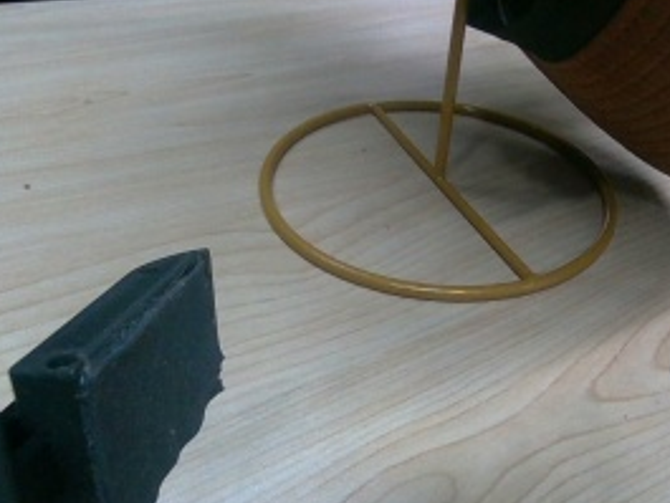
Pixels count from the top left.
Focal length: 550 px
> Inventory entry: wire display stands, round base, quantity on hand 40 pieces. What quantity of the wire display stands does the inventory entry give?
40 pieces
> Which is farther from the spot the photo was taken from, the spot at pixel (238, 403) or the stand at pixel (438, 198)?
stand at pixel (438, 198)
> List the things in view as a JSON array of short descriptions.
["yellow-brown metal stand with a round base", "black gripper finger", "brown and dark object at the top right, partly in view", "light wood-grain surface"]
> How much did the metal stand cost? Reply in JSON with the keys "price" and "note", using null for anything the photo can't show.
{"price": null, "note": "The photo can't show what the stand cost."}
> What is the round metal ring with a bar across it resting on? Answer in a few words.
A light wood-grain surface
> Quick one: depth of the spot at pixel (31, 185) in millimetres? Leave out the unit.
256
